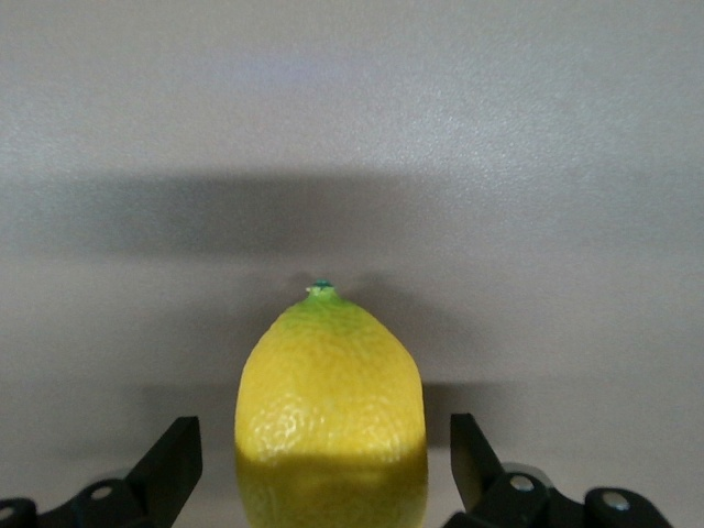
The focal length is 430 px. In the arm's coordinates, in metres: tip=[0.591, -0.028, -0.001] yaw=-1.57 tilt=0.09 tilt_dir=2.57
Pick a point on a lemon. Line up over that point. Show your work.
Lemon: at (331, 453)
Where the gripper would land: (327, 413)
Gap right in the picture ≈ 0.007 m
Gap up in the picture ≈ 0.023 m, after correcting for the viewing angle (in raw pixels, the point is below the landing spot)
Picture right, in the arm's axes = (cos(yaw), sin(yaw)) = (cos(-1.57), sin(-1.57)) = (0.001, -1.000)
Picture up, in the arm's axes = (-sin(yaw), cos(yaw)) = (1.000, 0.001)
Move = gap right · picture right + gap up · picture up = 0.007 · (0.001, -1.000) + 0.023 · (1.000, 0.001) = (0.023, -0.007) m
Target = tip + move = (0.591, -0.028) + (0.023, -0.007) = (0.614, -0.035) m
Distance to move = √(0.023² + (-0.007)²) = 0.024 m
Lined up before moving (within 0.02 m)? 0.024 ≥ 0.02, so no
